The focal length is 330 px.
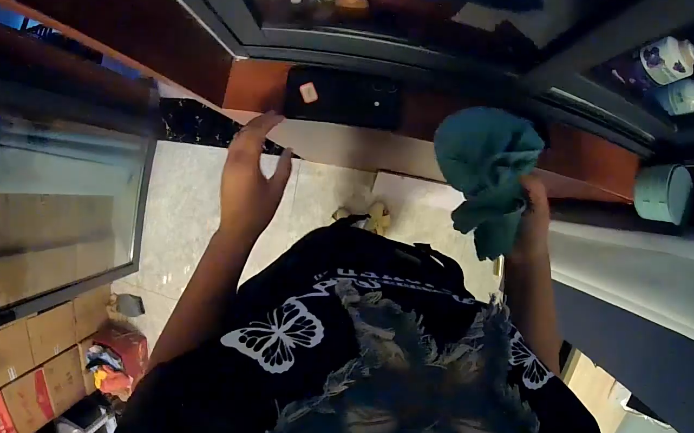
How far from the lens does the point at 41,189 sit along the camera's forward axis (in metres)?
1.206

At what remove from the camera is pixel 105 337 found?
130.7cm

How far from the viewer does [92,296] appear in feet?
4.184

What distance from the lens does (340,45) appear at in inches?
15.45

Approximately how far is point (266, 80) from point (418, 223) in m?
1.117

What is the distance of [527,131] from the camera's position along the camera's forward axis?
1.002ft

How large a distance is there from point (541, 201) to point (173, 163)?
1.579m

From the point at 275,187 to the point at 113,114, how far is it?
143.6 centimetres

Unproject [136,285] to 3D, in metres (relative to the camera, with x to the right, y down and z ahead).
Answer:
(-1.098, 0.374, 1.467)

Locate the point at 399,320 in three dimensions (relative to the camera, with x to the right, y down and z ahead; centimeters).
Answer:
(3.6, 7.0, 21.4)

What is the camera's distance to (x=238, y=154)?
1.208 ft

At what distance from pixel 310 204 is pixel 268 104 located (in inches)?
39.48

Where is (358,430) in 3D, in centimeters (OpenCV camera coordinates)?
(0.9, 11.9, 15.8)

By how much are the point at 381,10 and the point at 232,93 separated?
25.9 centimetres

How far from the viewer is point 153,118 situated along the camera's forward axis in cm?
136.8

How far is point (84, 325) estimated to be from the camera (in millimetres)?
1215

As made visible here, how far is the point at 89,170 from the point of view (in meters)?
1.332
